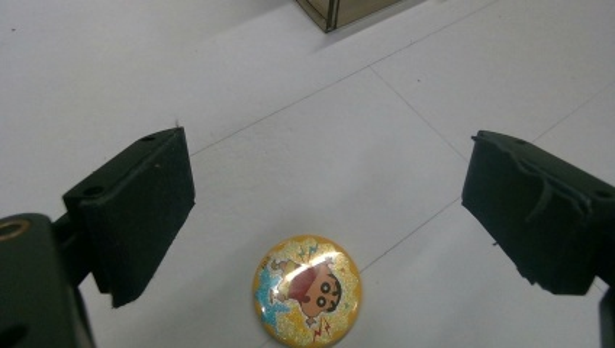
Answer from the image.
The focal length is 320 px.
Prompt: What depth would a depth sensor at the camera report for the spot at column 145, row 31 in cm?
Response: approx. 20.4 cm

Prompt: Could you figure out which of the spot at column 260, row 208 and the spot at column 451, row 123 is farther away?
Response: the spot at column 451, row 123

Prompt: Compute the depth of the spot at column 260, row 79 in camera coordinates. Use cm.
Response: approx. 18.7 cm

